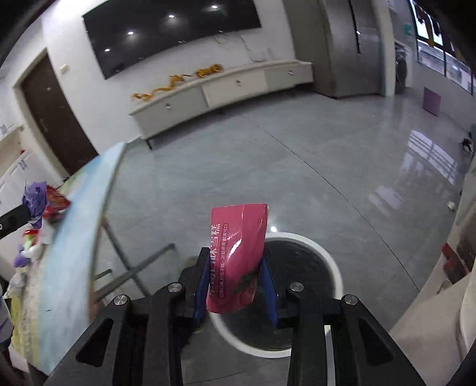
> Could you tell me whether the pink snack pouch at x=238, y=227 would fit into a gap 1.3cm wide? Answer in JSON.
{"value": false}
> Estimate the camera's range to the pink snack pouch at x=238, y=227. Answer in centimetres. Answer in JSON.
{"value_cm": 10.6}
